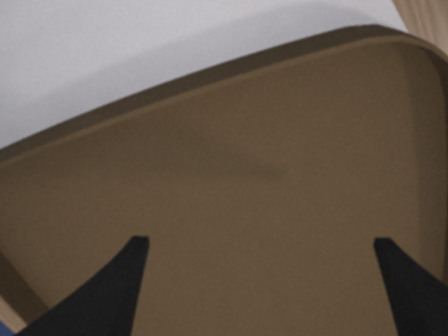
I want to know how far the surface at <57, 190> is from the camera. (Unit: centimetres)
17.5 cm
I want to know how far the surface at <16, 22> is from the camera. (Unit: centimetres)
13.5 cm
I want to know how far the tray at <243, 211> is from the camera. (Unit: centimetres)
17.8 cm
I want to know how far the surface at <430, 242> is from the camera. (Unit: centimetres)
18.9 cm
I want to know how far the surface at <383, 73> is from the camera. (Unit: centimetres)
14.1 cm
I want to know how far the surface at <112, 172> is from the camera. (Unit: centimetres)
16.8 cm
